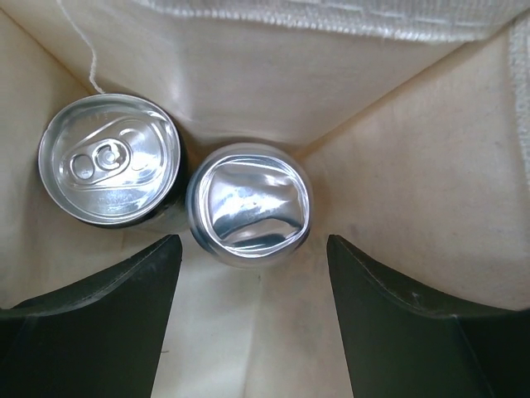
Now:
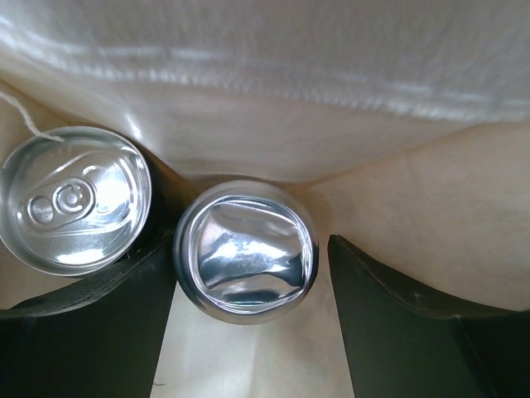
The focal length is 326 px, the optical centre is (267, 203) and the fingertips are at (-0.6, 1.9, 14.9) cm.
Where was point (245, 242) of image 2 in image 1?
[249, 194]
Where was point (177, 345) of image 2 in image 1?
[180, 315]
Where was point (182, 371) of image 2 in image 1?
[185, 342]
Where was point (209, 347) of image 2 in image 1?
[211, 317]
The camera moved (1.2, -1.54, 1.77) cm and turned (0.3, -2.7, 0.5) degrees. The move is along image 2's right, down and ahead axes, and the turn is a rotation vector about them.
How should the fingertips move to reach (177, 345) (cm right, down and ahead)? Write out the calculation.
Same point in image 1: (180, 315)
Lens distortion: small
Without the rotation = (180, 315) rotated by (-0.3, 2.7, -0.5) degrees = (197, 316)
Parallax in y = 316 − 345 = -29 px
Pixels from centre = 316 − 203 = 113 px
Depth = (focal length × move down − pixels from centre × move ahead) ÷ parallax = (326 × (-1.54) − 113 × 1.77) ÷ (-29) = (-502.04 − 200.01) ÷ (-29) = -702.05 ÷ (-29) = 24.2 cm
Right of the camera ≈ -6.7 cm
Down from the camera ≈ 10.7 cm
Offset = (right, down, depth) − fingertips = (-6.7, 10.7, 24.2) − (-0.6, 1.9, 14.9) = (-6.1, 8.8, 9.3) cm
Between the fingers? no
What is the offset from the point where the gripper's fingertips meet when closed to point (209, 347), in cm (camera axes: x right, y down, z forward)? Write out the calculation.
Same point in image 1: (211, 317)
Lens distortion: small
Without the rotation = (211, 317) rotated by (-0.3, 2.7, -0.5) degrees = (228, 319)
Parallax in y = 319 − 347 = -28 px
Pixels from centre = 319 − 203 = 116 px
Depth = (focal length × move down − pixels from centre × move ahead) ÷ parallax = (326 × (-1.54) − 116 × 1.77) ÷ (-28) = (-502.04 − 205.32) ÷ (-28) = -707.36 ÷ (-28) = 25.3 cm
Right of the camera = (x − centre x) × depth ÷ focal length = (209 − 267) × 25.3 ÷ 326 = -4.5 cm
Down from the camera = (y − centre y) × depth ÷ focal length = (347 − 203) × 25.3 ÷ 326 = 11.2 cm
Offset = (right, down, depth) − fingertips = (-4.5, 11.2, 25.3) − (-0.6, 1.9, 14.9) = (-3.9, 9.3, 10.4) cm
Between the fingers? no
